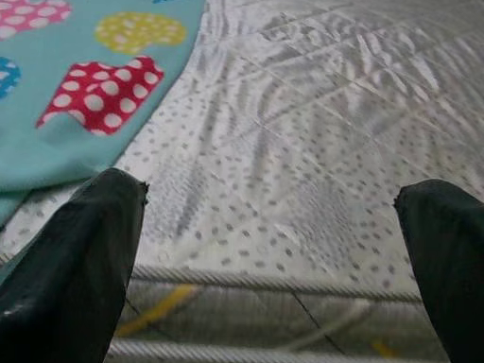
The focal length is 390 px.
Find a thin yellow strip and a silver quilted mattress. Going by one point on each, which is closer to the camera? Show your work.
Thin yellow strip: pixel (181, 291), depth ≈ 30.2 cm
Silver quilted mattress: pixel (350, 76), depth ≈ 58.1 cm
Depths: 30.2 < 58.1
Answer: thin yellow strip
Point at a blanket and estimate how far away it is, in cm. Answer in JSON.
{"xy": [64, 44], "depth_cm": 51.6}
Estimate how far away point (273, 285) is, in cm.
31.1
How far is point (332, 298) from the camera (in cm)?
31.5
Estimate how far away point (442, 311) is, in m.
0.083
